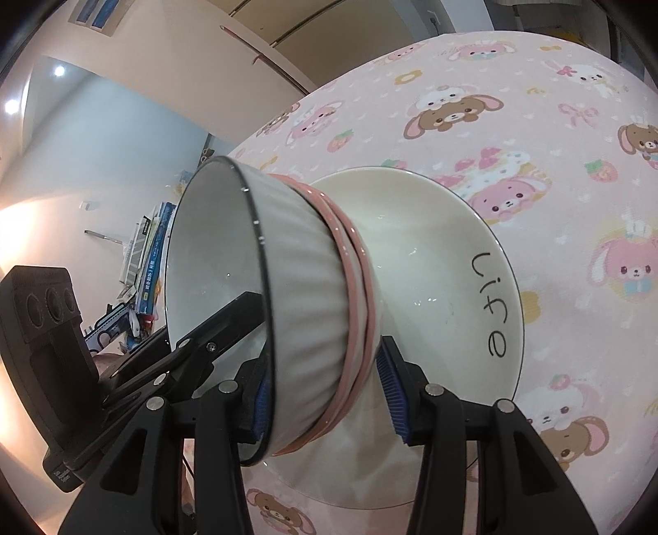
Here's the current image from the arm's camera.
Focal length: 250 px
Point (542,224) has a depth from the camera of 4in.
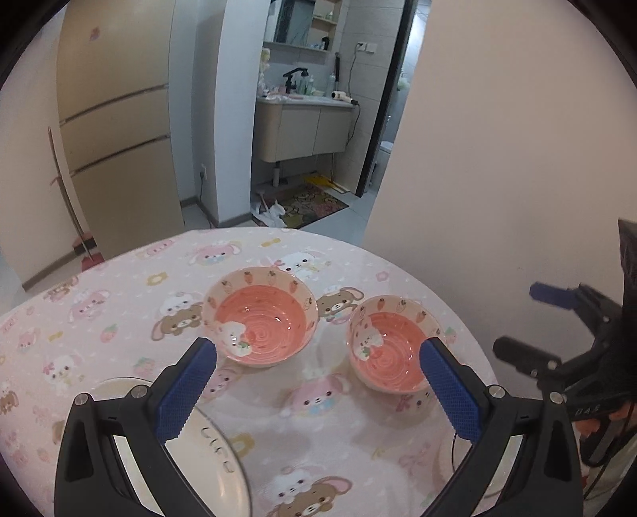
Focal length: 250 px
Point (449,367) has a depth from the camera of 3in.
